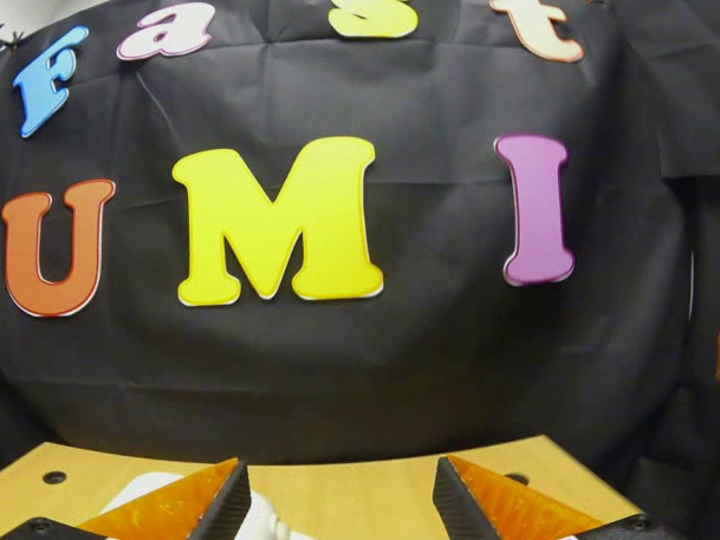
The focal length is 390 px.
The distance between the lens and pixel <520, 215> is 53 cm.
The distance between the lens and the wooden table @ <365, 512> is 41 cm.
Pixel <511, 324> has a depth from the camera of 53 cm.
